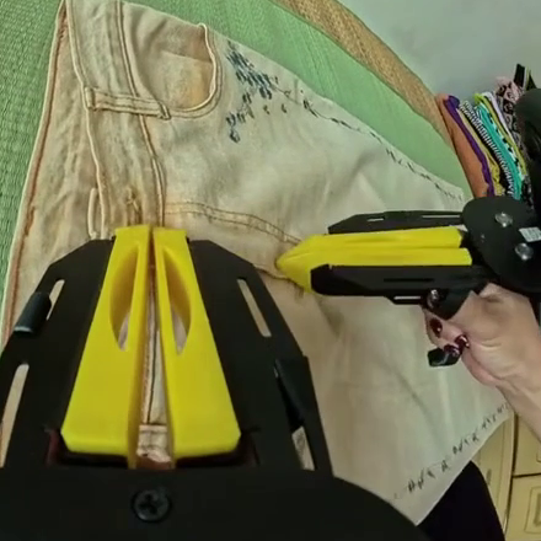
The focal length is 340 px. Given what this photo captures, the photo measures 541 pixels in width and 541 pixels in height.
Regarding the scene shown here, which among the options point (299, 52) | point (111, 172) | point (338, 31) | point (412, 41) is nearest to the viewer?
point (111, 172)

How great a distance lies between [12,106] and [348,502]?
27.6 cm

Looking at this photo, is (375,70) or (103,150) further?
(375,70)

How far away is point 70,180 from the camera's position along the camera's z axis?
19.4cm

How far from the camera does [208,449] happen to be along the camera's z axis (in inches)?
2.54

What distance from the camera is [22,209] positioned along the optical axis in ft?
0.551

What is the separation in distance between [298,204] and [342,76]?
15.46 inches

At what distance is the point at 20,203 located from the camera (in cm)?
17.0

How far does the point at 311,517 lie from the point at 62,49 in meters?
0.327

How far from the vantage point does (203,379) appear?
76mm

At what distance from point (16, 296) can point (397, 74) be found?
3.549 ft

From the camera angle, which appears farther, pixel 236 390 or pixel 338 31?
pixel 338 31

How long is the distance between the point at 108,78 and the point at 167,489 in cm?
28.7

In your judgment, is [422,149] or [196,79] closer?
[196,79]

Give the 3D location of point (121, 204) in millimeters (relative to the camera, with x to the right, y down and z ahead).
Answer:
(-97, -43, 210)

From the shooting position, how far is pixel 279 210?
310 mm

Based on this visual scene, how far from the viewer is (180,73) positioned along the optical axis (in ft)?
0.938

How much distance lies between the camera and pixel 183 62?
0.966ft

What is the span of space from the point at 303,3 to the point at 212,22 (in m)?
0.390

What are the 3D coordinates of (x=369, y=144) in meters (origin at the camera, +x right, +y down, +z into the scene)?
(0.163, -0.190, 0.528)

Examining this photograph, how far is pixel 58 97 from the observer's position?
20.3 centimetres

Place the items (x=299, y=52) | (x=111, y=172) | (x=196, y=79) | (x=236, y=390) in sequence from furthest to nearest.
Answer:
(x=299, y=52)
(x=196, y=79)
(x=111, y=172)
(x=236, y=390)

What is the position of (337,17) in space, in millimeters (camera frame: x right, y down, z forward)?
(209, -603, 733)
